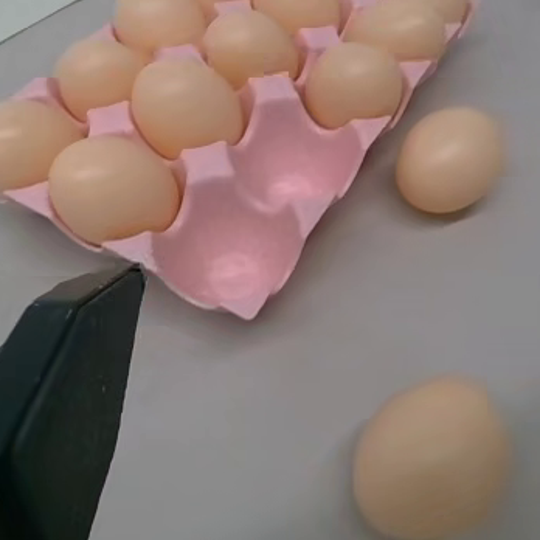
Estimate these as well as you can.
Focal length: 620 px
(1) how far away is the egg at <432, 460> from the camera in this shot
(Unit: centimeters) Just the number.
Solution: 14.1
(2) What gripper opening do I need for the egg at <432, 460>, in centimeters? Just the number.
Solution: 4.0
